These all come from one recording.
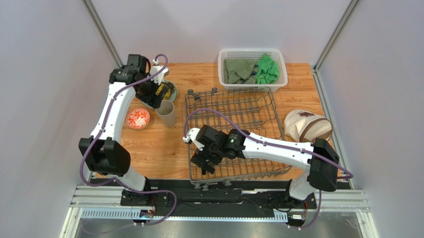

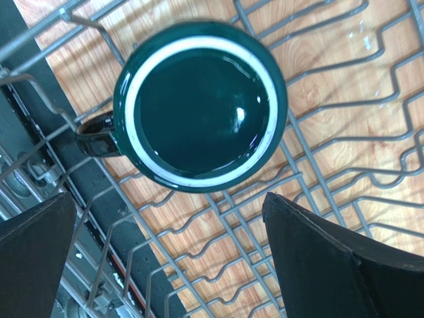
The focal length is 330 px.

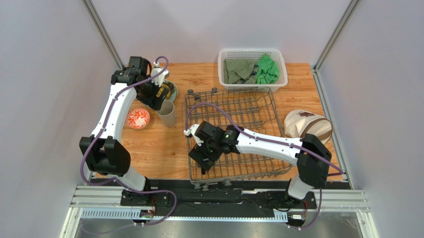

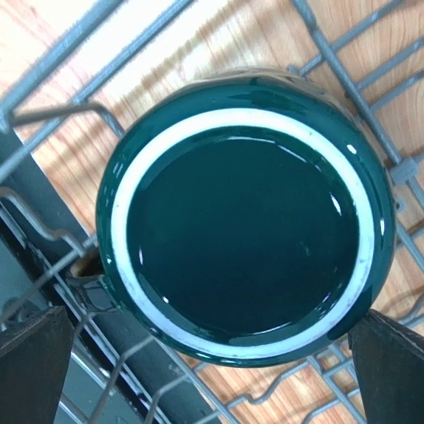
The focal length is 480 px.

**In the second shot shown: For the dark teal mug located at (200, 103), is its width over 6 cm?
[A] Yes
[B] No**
A

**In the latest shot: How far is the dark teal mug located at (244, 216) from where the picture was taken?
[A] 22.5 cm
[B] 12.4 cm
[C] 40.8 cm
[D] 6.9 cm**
B

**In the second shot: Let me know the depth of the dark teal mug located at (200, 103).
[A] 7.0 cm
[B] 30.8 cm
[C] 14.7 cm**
C

